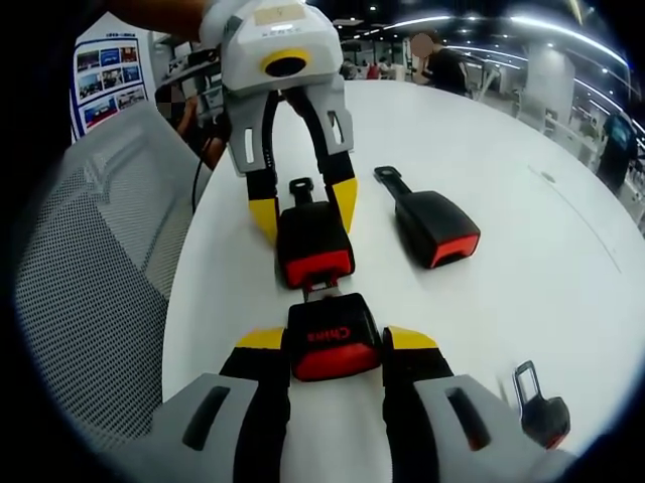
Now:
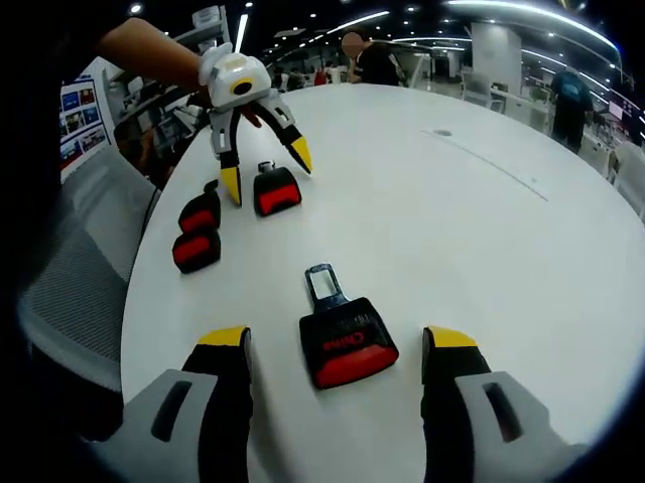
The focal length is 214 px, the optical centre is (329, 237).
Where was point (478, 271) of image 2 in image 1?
out of view
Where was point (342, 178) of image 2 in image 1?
[498, 222]
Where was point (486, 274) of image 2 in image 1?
out of view
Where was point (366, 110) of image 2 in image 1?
[462, 122]
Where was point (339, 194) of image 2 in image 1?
[506, 248]
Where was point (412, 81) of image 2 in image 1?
[479, 95]
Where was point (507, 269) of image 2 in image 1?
out of view
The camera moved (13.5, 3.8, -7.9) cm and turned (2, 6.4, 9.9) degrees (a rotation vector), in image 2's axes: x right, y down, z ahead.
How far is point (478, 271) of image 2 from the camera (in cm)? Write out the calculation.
In image 1: out of view, so can't triangulate
Estimated depth ≈ 14.4 cm
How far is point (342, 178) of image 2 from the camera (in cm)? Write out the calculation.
In image 1: (498, 222)
Lens distortion: too large to triangulate
Estimated depth ≈ 27.0 cm
